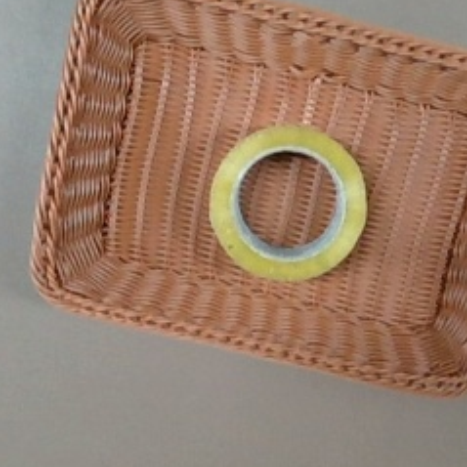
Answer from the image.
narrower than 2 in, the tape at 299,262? no
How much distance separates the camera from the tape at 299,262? 55.0 cm
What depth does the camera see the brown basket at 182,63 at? 57.6 cm
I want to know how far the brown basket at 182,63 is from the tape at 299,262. 17.8 cm
